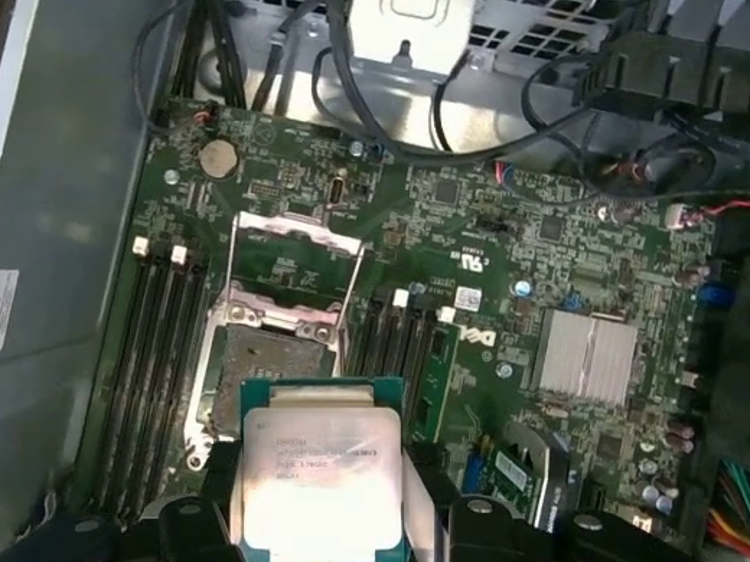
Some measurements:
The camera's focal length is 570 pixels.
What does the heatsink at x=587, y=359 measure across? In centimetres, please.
roughly 5 cm
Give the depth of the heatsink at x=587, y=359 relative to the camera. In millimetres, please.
roughly 290 mm
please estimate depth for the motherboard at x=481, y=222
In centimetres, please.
roughly 30 cm
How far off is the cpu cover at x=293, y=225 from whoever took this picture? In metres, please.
roughly 0.31 m
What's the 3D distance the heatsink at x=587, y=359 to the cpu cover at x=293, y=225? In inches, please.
roughly 7 in
